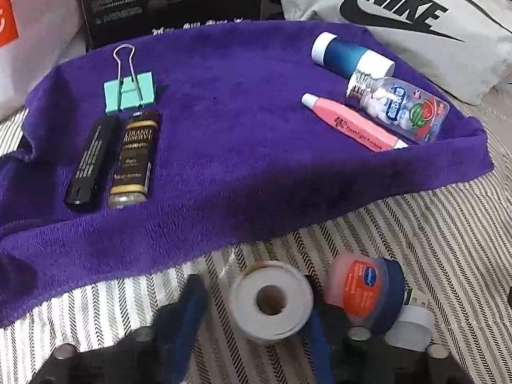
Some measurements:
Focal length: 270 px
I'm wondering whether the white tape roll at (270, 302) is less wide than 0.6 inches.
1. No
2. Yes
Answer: 1
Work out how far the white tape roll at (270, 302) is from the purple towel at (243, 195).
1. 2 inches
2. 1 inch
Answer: 1
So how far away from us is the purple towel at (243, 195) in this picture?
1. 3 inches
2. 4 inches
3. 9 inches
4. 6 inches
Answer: 2
